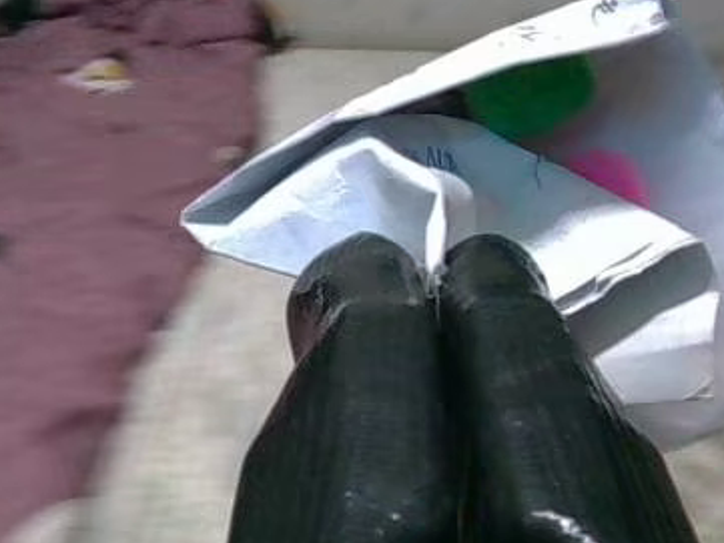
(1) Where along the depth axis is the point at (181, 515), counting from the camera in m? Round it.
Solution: 0.54 m
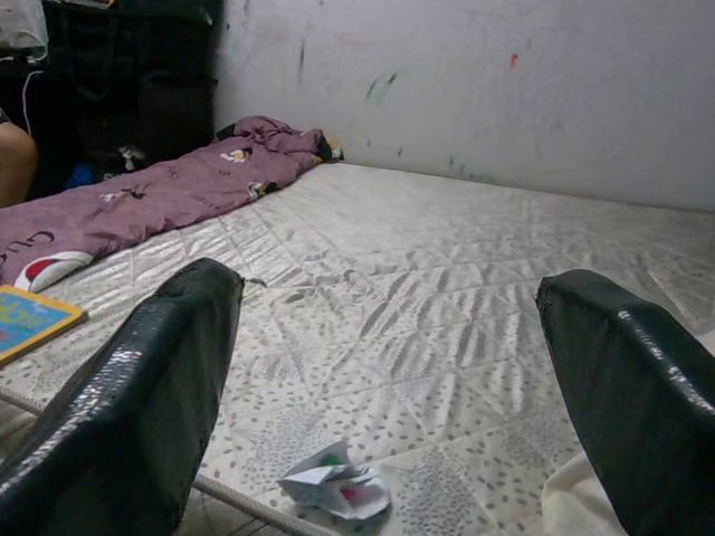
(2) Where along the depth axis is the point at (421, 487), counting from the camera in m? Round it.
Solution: 0.41 m
